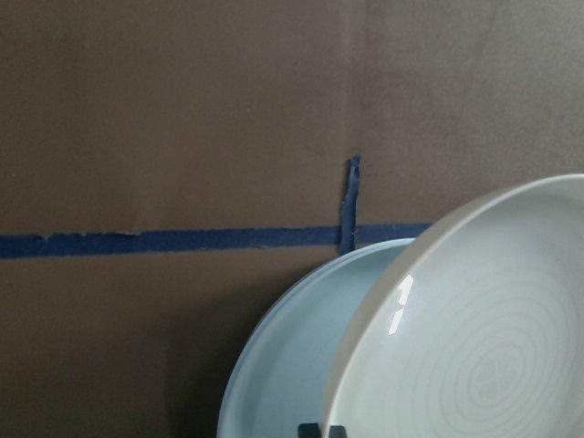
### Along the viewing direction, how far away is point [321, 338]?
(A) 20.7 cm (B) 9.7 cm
(A) 20.7 cm

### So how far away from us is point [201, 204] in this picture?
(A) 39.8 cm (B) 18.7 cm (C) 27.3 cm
(B) 18.7 cm

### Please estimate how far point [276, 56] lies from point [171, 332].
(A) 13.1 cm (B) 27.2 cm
(A) 13.1 cm

